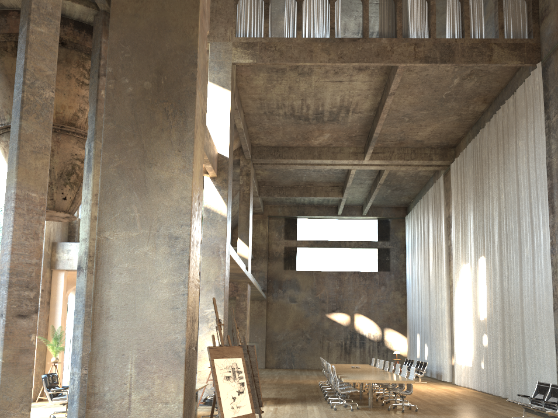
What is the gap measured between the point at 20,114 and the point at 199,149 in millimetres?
1950

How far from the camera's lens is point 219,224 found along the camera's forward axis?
12980 mm

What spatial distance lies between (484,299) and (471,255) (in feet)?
6.73

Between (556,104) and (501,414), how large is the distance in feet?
24.7

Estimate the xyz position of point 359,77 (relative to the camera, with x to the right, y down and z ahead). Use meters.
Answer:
(2.37, -3.83, 15.81)

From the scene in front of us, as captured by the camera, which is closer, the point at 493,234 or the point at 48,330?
the point at 48,330

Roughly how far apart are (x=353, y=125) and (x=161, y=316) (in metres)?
14.6

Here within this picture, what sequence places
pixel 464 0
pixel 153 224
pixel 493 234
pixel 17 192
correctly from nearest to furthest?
pixel 17 192 < pixel 153 224 < pixel 464 0 < pixel 493 234

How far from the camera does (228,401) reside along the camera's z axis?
5.48 meters

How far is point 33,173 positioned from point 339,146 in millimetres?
16480

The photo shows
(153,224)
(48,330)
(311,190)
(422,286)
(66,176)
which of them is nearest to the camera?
(153,224)

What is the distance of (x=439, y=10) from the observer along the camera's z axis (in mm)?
19716

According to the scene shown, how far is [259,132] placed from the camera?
1993 cm

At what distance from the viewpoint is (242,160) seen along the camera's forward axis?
21127 millimetres

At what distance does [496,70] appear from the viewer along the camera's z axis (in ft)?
49.8

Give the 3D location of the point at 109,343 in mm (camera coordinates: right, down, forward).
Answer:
(-1895, 1499, 5620)

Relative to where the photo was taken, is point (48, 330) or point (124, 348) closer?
point (124, 348)

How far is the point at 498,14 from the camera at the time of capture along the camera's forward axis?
555 inches

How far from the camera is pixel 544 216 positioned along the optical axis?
12.6 metres

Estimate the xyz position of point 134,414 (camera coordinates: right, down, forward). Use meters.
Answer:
(-1.59, 2.24, 5.41)

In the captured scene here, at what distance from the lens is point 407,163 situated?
835 inches

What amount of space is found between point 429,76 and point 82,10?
34.7ft

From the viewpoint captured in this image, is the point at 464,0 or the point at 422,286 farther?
the point at 422,286
